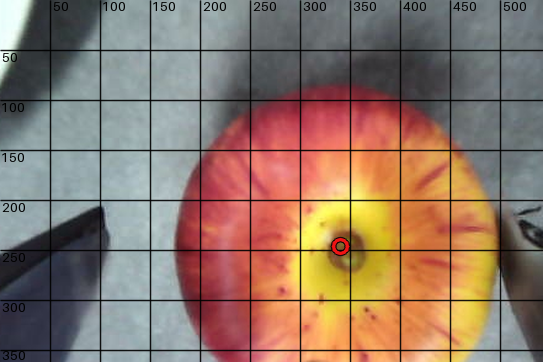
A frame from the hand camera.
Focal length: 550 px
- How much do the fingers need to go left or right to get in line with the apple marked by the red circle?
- 0.007m right
